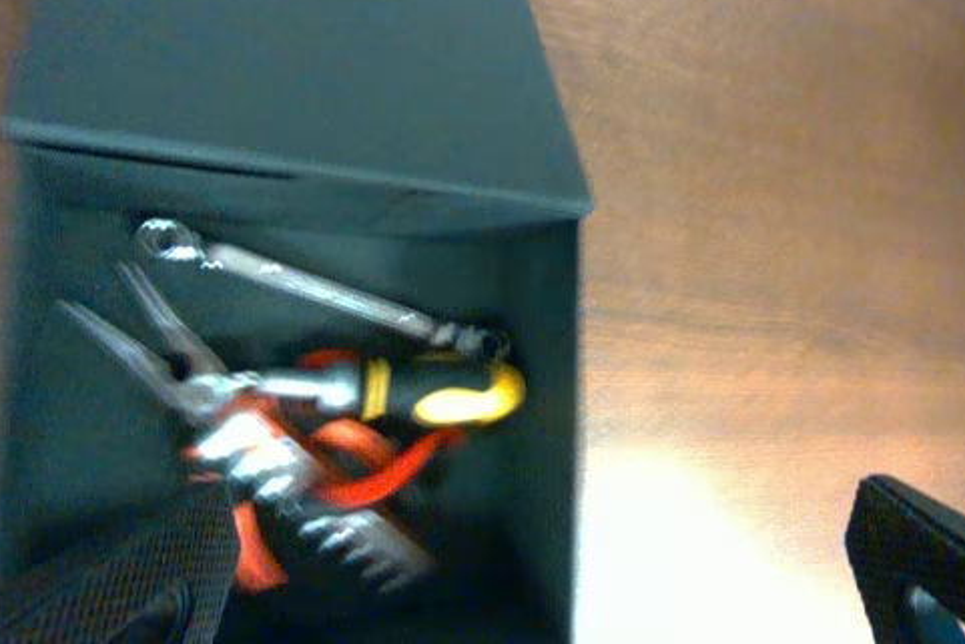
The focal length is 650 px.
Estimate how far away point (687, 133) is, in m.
0.424
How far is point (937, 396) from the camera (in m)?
0.540
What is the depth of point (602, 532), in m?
0.364
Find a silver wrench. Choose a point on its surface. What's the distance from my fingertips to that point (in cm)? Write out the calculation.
Where the fingertips would meet: pixel (540, 514), depth ~ 9.5 cm
Silver wrench: pixel (169, 239), depth ~ 26.7 cm
Forward = object depth - fingertip depth = 26.7 - 9.5 = 17.2 cm
Right of the fingertips ~ -15.5 cm
Down from the fingertips ~ -5.2 cm
Distance = sqrt(forward**2 + right**2 + down**2) = sqrt(17.2**2 + (-15.5)**2 + (-5.2)**2) = 23.7 cm
